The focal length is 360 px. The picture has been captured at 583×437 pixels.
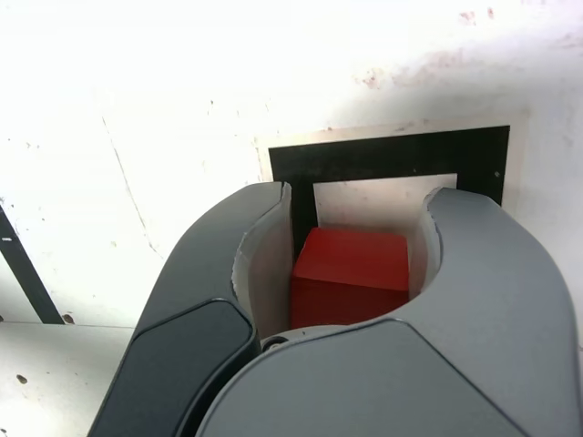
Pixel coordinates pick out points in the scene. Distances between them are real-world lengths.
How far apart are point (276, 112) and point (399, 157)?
0.182 ft

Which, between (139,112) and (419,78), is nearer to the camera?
(419,78)

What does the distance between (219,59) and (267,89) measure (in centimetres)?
2.3

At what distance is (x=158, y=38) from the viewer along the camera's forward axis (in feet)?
0.486

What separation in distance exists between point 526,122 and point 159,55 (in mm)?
151

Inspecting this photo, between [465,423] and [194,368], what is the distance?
43 millimetres

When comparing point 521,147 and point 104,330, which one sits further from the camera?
point 104,330

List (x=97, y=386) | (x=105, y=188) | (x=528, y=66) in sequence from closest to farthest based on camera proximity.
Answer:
1. (x=528, y=66)
2. (x=105, y=188)
3. (x=97, y=386)

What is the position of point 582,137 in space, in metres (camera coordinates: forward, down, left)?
(0.133, -0.031, -0.111)

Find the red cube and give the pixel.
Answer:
[351, 274]

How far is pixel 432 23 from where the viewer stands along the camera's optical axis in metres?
0.126

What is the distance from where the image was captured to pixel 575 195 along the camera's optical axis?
5.59 inches

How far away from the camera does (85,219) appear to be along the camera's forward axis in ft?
0.657

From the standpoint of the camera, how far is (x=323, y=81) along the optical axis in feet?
0.467

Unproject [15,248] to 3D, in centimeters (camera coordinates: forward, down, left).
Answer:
(22.3, 1.9, 17.3)

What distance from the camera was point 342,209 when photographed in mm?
165

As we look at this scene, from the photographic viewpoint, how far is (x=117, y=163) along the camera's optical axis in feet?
0.589

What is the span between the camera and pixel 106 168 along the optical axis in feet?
0.598
